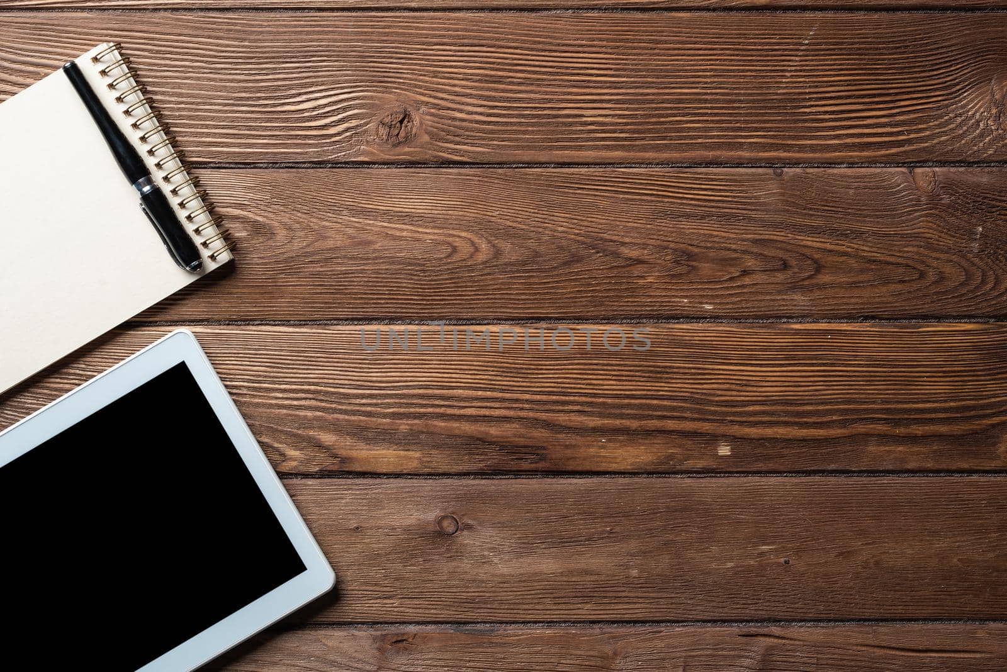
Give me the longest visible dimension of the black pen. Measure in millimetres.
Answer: 142mm
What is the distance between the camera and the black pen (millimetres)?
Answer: 521mm
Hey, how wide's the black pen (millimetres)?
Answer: 13mm
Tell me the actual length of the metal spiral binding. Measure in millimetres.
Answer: 139mm
